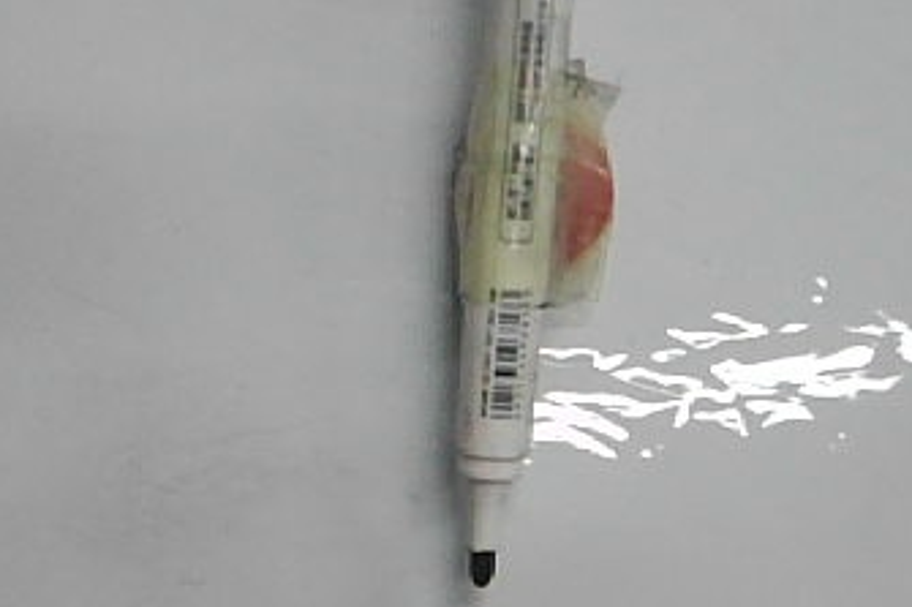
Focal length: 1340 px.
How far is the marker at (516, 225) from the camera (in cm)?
24.6
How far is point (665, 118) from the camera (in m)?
0.265
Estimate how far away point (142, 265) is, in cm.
26.0
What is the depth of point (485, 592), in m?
0.272
